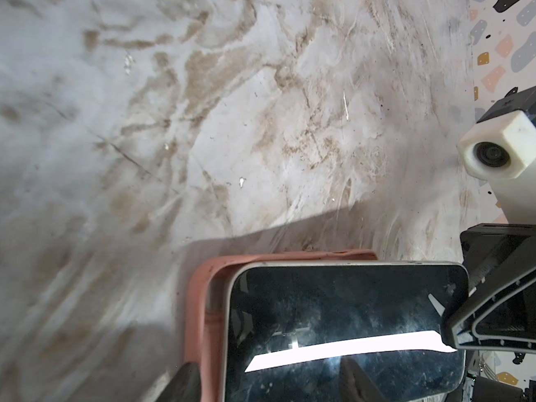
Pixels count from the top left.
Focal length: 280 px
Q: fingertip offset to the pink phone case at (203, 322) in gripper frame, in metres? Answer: left by 0.024 m, up by 0.009 m and forward by 0.016 m
